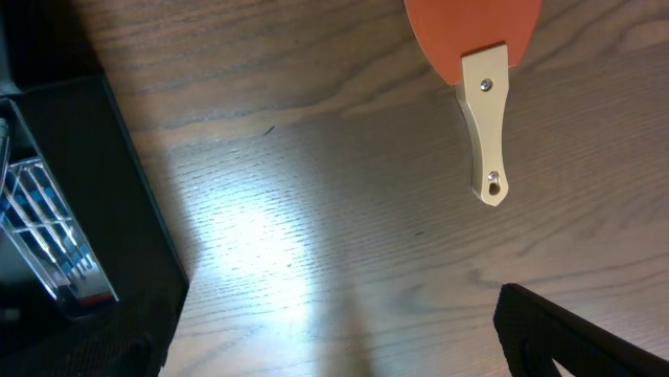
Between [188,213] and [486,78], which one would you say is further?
[188,213]

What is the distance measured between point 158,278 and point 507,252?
0.314 metres

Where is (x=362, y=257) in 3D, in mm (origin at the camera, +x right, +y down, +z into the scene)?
(28, 64, 311)

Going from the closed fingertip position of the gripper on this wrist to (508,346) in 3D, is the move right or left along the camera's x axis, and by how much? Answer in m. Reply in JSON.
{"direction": "right", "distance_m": 0.046}

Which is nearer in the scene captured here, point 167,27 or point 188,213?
point 167,27

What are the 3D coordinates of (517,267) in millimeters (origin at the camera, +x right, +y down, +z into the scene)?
(191, 82, 345)

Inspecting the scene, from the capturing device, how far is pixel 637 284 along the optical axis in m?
0.382

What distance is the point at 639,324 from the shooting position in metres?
0.412

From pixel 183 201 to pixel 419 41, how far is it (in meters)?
0.210

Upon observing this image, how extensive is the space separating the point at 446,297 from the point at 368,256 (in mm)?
105

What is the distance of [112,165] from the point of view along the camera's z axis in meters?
0.216

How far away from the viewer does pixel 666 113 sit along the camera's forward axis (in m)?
0.296

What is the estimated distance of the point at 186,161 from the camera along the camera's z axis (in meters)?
0.252

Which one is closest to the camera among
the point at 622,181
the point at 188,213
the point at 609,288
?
the point at 188,213

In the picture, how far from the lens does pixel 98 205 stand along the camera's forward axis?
0.195m

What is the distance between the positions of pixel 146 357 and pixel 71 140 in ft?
0.494

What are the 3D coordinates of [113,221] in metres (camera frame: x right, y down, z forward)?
(-0.133, 0.021, 0.206)

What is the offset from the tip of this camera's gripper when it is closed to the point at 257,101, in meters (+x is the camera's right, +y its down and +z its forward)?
(-0.052, -0.096, 0.147)

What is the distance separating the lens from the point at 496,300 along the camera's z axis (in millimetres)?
359

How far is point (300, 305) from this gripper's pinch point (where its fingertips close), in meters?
0.243

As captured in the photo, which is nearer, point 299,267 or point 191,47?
point 191,47

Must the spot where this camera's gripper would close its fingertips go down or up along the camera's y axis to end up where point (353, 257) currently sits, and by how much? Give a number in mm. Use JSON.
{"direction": "down", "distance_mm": 29}

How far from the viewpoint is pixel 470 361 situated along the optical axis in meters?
0.394

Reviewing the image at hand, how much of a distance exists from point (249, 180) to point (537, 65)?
0.241 meters

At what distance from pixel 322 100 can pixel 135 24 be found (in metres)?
0.129

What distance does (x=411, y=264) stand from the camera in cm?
32.2

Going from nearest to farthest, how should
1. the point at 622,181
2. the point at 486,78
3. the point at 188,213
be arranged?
the point at 486,78 → the point at 188,213 → the point at 622,181
